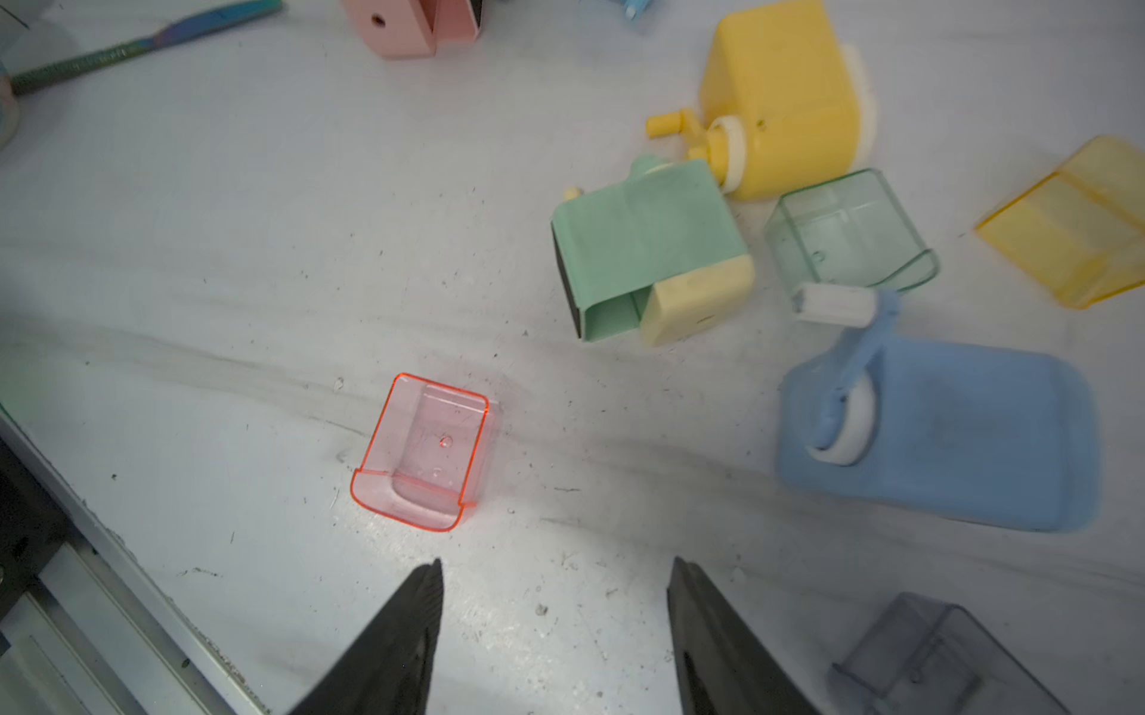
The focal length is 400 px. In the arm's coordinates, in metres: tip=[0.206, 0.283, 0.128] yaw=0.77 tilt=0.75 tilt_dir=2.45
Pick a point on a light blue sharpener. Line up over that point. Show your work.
Light blue sharpener: at (956, 430)
Where the gripper would land: (579, 532)
Error right in the picture ≈ 0.120 m
Error up in the picture ≈ 0.038 m
Picture right, in the arm's axes = (cos(yaw), sin(yaw)) = (cos(0.77), sin(0.77)) = (0.718, 0.696)
Picture up, in the arm's axes = (-sin(yaw), cos(yaw)) = (-0.696, 0.718)
Move = error right × picture right + error up × picture up = 0.120 × (0.718, 0.696) + 0.038 × (-0.696, 0.718) = (0.060, 0.111) m
New position = tip + move = (0.206, 0.283) + (0.060, 0.111) = (0.266, 0.394) m
Distance to move = √(0.060² + 0.111²) = 0.126 m
Lined up before the move (within 0.02 m)? 0.126 ≥ 0.02, so no
